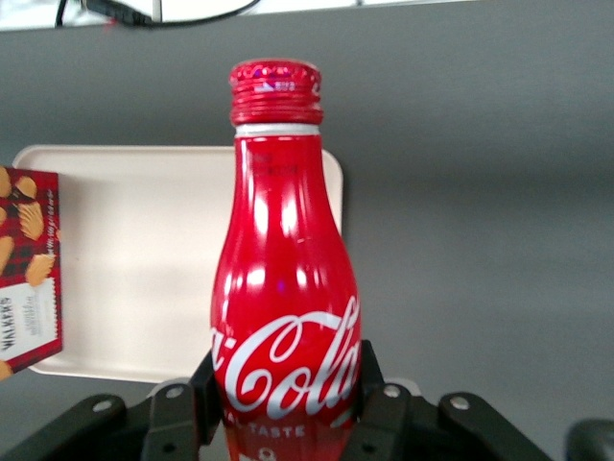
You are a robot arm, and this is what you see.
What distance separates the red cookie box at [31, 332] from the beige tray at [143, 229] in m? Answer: About 0.160 meters, straight-line.
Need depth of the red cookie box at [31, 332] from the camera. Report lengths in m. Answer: The depth is 0.395 meters.
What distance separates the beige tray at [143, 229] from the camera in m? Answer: 0.422 meters or so.
